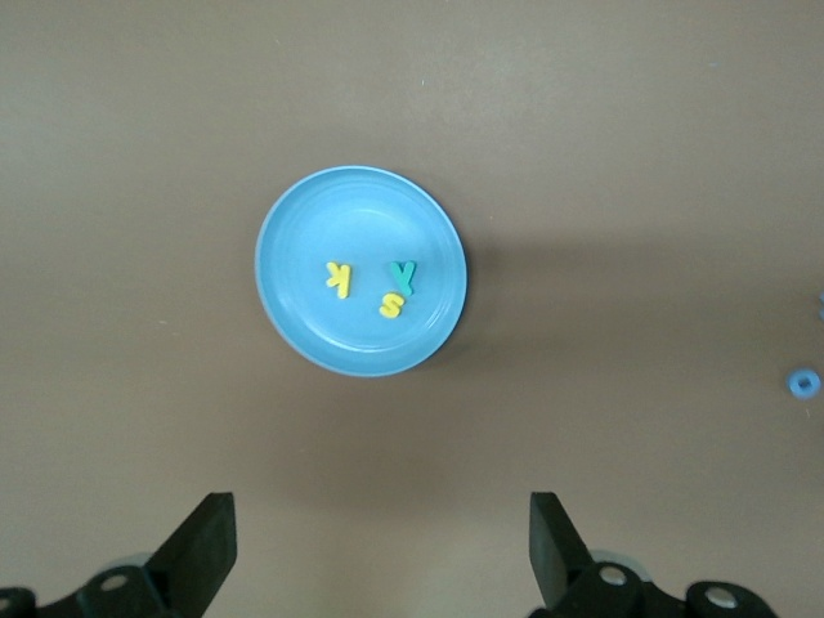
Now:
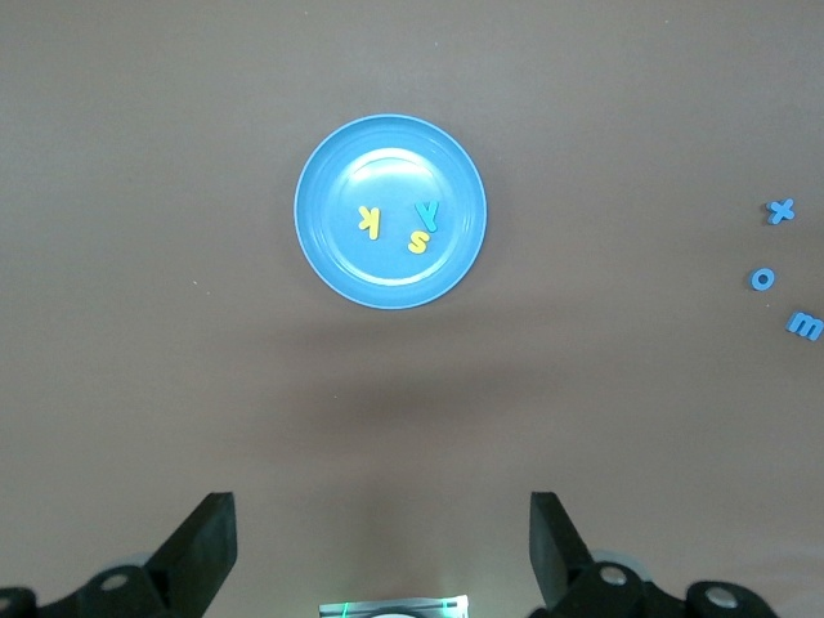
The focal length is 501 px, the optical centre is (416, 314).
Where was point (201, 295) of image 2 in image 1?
[165, 336]
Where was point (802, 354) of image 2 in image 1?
out of view
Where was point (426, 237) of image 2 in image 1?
[401, 301]
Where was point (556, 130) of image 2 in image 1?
[561, 191]
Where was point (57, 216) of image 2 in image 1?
[26, 244]
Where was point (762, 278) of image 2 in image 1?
[804, 382]
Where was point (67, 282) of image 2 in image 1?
[37, 309]
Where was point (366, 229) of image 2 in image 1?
[334, 287]
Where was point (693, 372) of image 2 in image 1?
[703, 477]
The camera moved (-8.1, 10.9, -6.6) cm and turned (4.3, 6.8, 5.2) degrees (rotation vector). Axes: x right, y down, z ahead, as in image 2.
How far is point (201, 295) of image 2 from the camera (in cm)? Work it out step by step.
Same point in image 1: (165, 336)
Lens distortion: small
Without the rotation = (165, 336) rotated by (-4.3, -6.8, -5.2) degrees = (88, 404)
Disparity in x = 88 - 201 = -113 px
Pixels from centre = 88 - 416 = -328 px
Depth = (focal length * move right - pixels from centre * move ahead) / disparity = (501 * (-8.1) - (-328) * (-6.6)) / (-113) = (-4058.1 - 2164.8) / (-113) = -6222.9 / (-113) = 55.1 cm
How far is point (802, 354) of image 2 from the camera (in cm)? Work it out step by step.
Same point in image 1: out of view, so can't triangulate
Estimated depth ~ 57.8 cm
